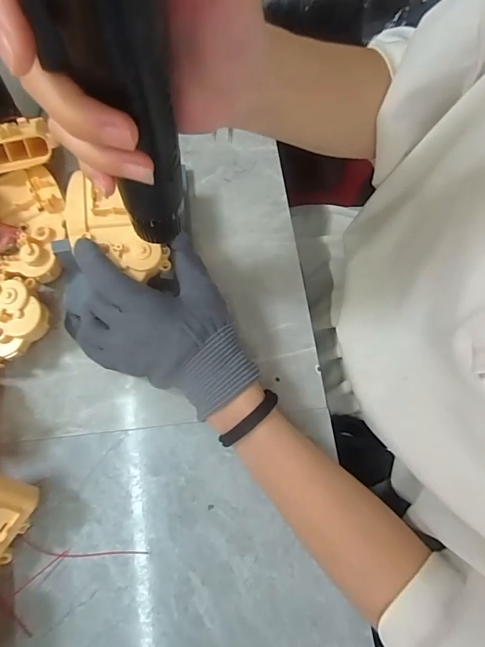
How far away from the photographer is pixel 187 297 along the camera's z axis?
0.880 ft

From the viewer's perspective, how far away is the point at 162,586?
0.284m

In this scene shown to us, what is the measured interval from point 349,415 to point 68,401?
248 millimetres

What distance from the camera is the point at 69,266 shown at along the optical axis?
0.301 meters

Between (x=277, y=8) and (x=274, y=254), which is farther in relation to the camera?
(x=277, y=8)

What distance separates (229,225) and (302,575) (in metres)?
0.279

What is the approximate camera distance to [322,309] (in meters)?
0.392

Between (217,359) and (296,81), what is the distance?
6.76 inches

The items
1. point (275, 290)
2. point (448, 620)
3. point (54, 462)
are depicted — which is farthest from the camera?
point (275, 290)

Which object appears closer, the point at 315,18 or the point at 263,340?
the point at 263,340

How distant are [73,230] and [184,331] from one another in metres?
0.115

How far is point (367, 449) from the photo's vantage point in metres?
0.357

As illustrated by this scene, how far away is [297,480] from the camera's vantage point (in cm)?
26.9

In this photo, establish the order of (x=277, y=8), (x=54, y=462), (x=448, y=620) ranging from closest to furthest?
(x=448, y=620), (x=54, y=462), (x=277, y=8)

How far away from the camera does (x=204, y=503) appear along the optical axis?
29.8 centimetres

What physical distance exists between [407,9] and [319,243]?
1.022 feet

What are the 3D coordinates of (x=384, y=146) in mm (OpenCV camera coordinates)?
(93, -125, 291)

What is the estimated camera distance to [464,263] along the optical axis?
0.249m

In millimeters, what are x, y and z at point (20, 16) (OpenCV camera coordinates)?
(-67, -91, 103)

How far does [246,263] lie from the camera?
344mm

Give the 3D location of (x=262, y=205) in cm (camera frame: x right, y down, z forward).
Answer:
(1.2, -10.8, 35.9)

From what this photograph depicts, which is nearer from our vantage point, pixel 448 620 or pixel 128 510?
pixel 448 620

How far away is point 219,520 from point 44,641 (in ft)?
0.489
